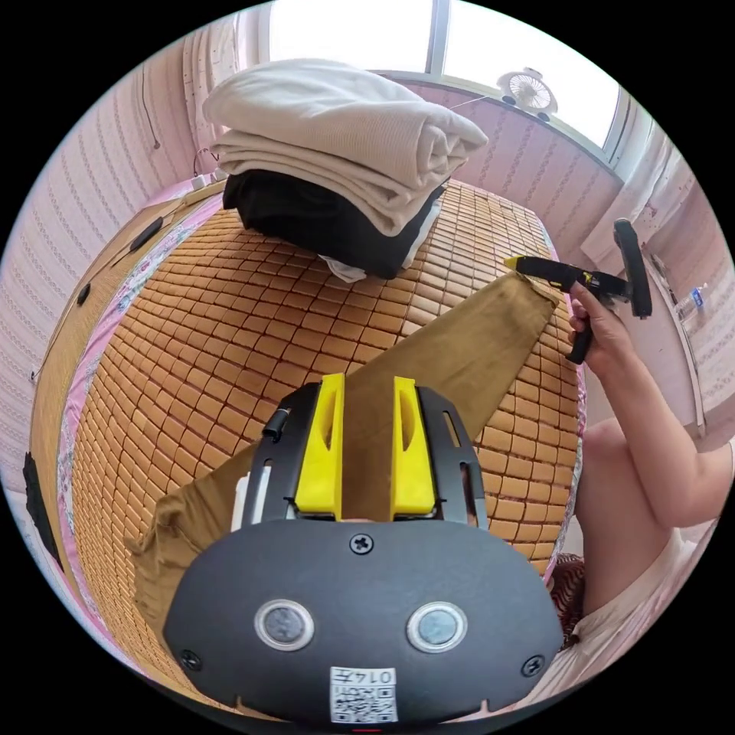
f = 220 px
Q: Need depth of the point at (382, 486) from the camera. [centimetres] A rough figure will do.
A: Its depth is about 18 cm.
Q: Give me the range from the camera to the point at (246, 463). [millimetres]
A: That's 182 mm.
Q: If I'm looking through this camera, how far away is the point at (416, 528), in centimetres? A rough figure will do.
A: Roughly 5 cm.
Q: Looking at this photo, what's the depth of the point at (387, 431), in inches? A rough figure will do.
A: That's 8 in.
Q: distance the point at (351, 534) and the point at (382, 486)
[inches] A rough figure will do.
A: ~6 in
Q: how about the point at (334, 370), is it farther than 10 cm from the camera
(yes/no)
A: Yes.
